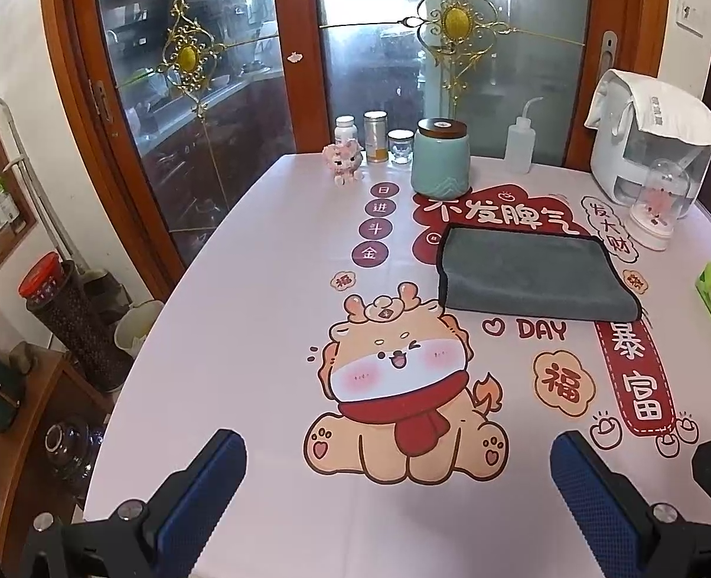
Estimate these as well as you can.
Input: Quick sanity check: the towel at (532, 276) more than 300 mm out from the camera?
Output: Yes.
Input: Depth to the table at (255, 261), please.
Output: The table at (255, 261) sits about 578 mm away.
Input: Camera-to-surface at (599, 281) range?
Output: That's 453 mm.
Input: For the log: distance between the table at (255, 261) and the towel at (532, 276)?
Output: They're about 426 mm apart.
